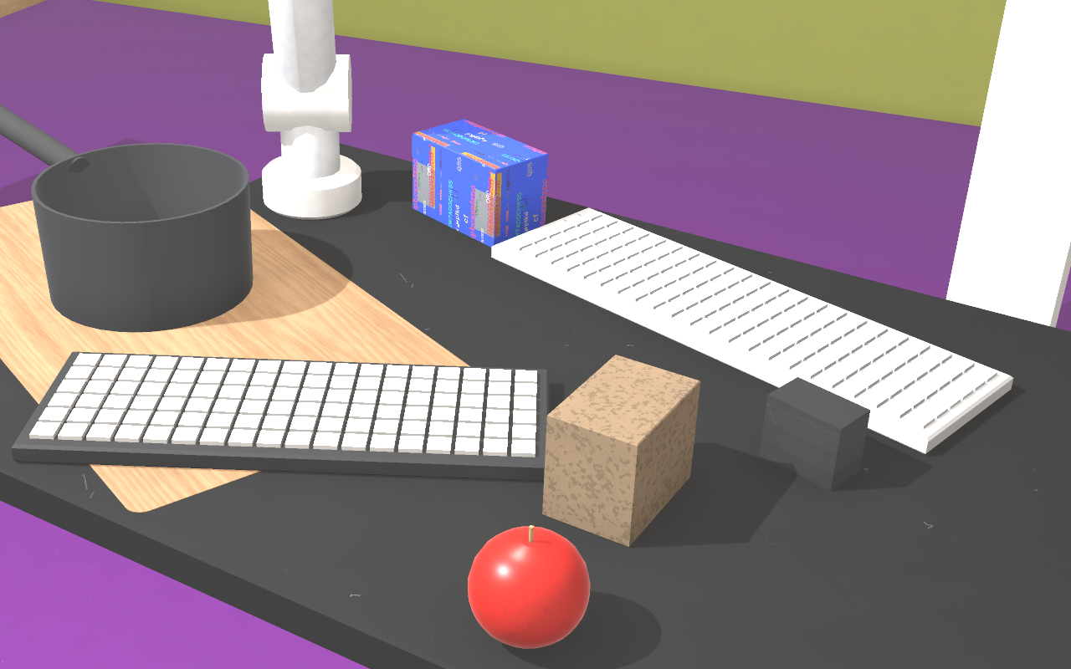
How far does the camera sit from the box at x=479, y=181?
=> Looks like 1.22 metres.
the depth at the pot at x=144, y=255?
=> I'd estimate 1.05 metres.
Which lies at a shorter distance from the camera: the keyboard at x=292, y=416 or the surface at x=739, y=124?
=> The keyboard at x=292, y=416 is closer to the camera.
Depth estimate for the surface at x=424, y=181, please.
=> Maybe 1.28 metres.
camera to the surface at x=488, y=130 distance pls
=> Around 1.29 metres.
